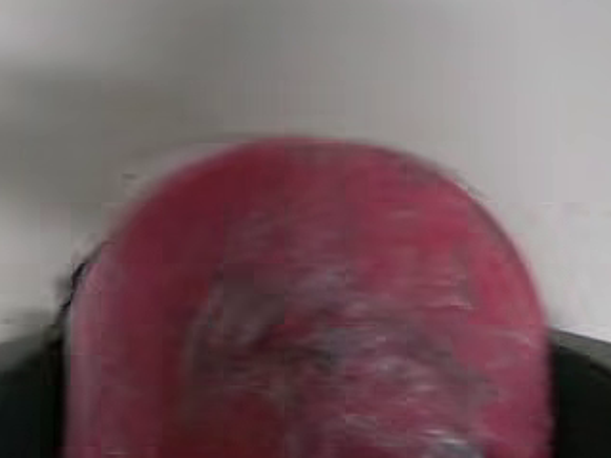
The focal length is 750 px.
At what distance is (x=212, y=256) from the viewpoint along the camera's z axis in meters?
0.082

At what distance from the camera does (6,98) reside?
0.333ft

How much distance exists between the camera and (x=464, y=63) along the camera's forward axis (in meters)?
0.114

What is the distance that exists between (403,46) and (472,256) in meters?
0.038

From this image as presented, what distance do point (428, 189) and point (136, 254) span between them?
3.5 cm

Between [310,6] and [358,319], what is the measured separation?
52 mm

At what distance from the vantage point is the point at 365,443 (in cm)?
7.9

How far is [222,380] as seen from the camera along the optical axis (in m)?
0.078

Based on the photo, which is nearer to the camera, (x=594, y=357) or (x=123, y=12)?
(x=594, y=357)

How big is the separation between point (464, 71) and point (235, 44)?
3.3 centimetres

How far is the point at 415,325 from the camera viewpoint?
0.084m

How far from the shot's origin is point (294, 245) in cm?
8.4

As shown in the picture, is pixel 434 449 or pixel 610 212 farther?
pixel 610 212

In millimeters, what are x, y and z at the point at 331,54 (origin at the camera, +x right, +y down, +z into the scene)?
(3, -25, 111)

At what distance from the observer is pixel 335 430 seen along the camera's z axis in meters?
0.079

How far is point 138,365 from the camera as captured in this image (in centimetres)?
7.9

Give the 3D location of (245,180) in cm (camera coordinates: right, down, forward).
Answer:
(-0.7, -0.5, 8.6)

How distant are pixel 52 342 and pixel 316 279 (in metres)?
0.032

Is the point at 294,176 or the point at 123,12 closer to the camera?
the point at 294,176

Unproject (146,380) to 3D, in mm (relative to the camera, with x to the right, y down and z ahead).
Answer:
(-17, 16, 78)
